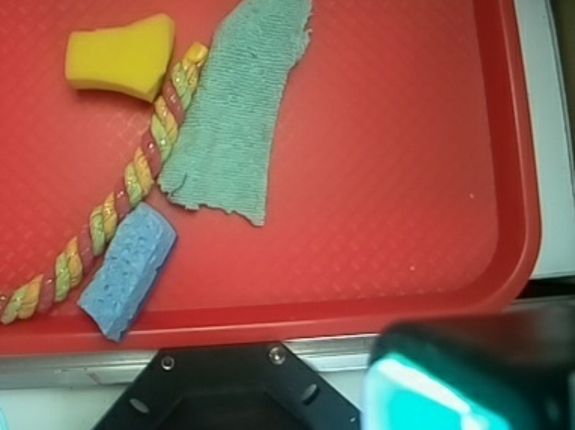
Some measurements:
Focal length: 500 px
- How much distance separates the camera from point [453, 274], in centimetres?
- 31.1 cm
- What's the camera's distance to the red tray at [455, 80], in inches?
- 12.6 in
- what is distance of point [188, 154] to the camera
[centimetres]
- 28.0 cm
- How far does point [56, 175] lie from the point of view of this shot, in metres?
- 0.275 m
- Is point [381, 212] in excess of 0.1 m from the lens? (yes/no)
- Yes
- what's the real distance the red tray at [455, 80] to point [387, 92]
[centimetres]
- 4.3 cm
